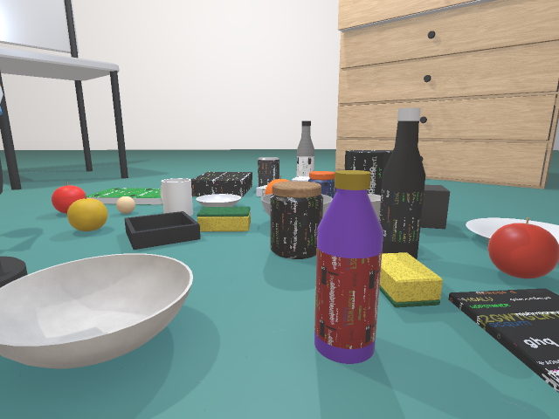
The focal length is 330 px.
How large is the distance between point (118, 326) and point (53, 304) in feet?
0.257

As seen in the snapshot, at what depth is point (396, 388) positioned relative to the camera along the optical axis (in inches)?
10.56

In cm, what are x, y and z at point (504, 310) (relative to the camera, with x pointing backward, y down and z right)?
(-36.6, 11.0, 24.6)

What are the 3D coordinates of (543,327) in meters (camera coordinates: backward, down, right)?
(-0.333, 0.118, 0.263)

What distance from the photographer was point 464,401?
0.837 feet

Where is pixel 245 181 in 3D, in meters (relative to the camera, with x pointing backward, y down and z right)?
(-1.083, -0.092, -0.109)

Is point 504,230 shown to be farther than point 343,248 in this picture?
Yes

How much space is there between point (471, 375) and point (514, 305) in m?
0.141

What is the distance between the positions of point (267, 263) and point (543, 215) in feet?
2.391

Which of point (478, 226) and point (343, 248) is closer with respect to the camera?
point (343, 248)

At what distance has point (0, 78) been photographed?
1.082m

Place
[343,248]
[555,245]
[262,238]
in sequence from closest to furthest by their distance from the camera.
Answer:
[343,248] < [555,245] < [262,238]

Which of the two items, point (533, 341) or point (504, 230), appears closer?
point (533, 341)

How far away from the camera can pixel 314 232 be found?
1.736 feet

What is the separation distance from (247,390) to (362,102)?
150.0 cm

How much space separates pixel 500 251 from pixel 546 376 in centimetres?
21.5

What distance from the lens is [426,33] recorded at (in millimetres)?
1323

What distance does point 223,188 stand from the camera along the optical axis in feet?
3.376

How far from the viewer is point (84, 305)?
14.68 inches

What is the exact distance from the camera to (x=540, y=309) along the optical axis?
368 millimetres

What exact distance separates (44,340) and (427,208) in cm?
66.6

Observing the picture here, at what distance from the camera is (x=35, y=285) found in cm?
35.2

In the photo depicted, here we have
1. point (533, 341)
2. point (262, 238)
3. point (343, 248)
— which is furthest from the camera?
point (262, 238)
